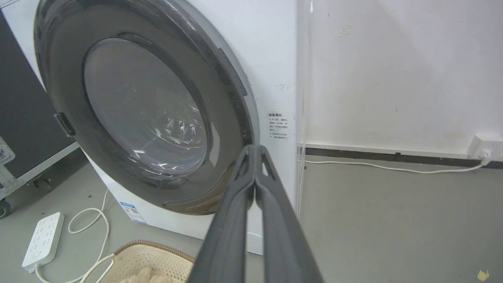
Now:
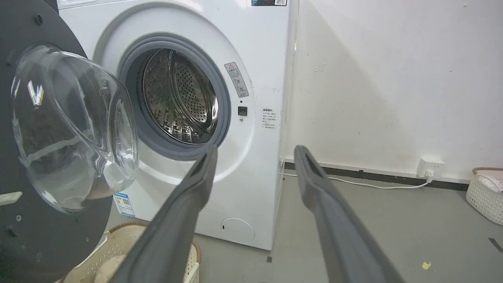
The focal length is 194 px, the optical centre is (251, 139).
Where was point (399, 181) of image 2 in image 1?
[445, 163]
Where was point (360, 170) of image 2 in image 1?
[397, 153]
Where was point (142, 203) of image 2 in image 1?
[150, 212]
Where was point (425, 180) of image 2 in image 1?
[479, 161]
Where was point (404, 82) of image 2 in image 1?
[461, 40]
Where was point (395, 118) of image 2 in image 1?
[445, 88]
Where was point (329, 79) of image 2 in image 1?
[358, 45]
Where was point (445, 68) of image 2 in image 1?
out of view
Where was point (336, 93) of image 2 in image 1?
[367, 62]
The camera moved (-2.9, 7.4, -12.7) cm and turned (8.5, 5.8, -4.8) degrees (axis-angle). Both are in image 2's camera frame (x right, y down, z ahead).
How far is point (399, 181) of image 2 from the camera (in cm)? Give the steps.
In image 1: (445, 163)
Lens distortion: too large to triangulate
Depth by eye ≈ 96.2 cm
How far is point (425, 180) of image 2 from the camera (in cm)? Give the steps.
In image 1: (479, 161)
Lens distortion: too large to triangulate
Depth by eye ≈ 92.4 cm
